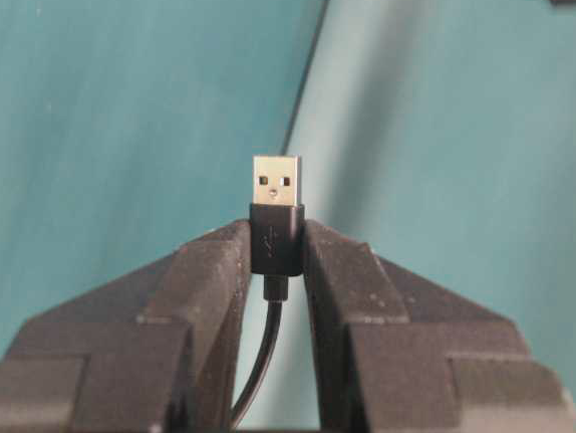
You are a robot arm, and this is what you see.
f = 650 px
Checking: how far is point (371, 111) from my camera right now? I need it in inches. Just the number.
21.5
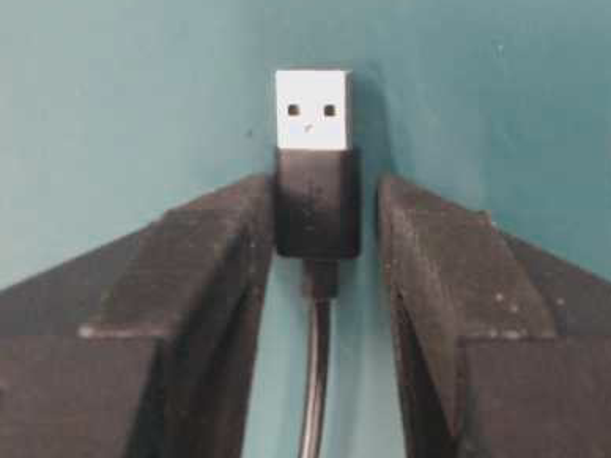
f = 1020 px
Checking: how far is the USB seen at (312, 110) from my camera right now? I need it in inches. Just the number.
6.9
